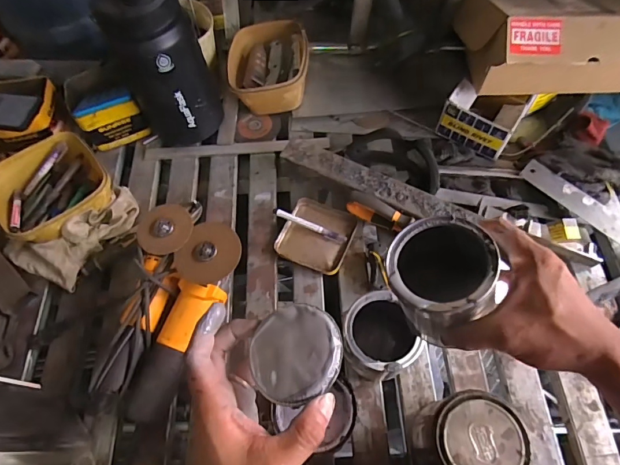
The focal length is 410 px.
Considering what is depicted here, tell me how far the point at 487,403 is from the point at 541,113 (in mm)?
599

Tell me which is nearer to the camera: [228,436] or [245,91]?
[228,436]

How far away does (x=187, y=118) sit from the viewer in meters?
0.717

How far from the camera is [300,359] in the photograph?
0.337m

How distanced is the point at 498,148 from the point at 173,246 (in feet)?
1.900

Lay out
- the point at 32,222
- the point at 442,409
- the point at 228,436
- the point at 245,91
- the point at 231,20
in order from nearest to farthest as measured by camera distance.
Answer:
the point at 228,436 → the point at 442,409 → the point at 32,222 → the point at 245,91 → the point at 231,20

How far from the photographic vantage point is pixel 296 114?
2.687 feet

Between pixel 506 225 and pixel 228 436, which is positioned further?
pixel 506 225

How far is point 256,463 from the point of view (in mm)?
293

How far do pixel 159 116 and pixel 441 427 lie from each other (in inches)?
26.00

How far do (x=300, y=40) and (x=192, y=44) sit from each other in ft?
0.789

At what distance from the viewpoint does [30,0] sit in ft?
2.534

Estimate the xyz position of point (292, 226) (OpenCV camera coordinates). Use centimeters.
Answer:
(-3.1, -1.0, 70.0)

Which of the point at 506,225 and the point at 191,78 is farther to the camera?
the point at 191,78

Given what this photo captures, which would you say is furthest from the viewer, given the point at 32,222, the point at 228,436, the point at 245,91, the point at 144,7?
the point at 245,91

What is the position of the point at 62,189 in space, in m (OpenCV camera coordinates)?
(-0.413, -0.071, 0.684)

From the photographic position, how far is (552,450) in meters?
0.534

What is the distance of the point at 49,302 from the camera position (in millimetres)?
677

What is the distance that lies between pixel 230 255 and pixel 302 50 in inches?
17.55

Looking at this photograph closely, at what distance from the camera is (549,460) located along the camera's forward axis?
1.734 feet

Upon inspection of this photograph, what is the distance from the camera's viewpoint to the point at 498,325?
0.343m

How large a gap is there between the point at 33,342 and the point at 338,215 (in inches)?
20.72

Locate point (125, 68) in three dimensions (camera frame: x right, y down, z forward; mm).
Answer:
(-288, -256, 640)
